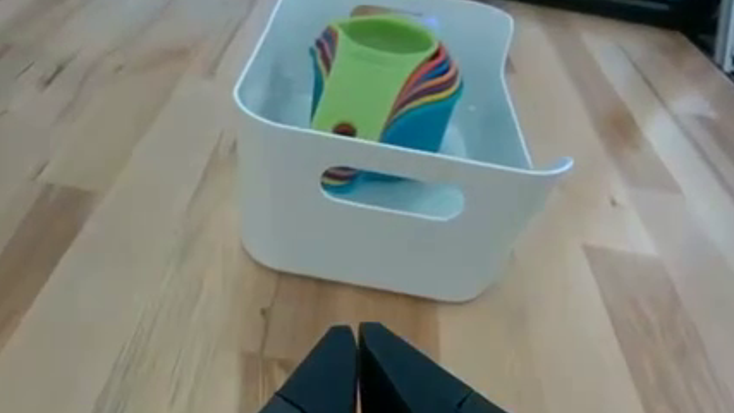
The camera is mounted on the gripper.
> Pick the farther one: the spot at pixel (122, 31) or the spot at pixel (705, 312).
The spot at pixel (122, 31).
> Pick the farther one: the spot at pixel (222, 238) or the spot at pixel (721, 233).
The spot at pixel (721, 233).
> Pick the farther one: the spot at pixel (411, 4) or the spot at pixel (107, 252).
The spot at pixel (411, 4).
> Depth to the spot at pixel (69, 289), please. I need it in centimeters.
~22.2 cm.
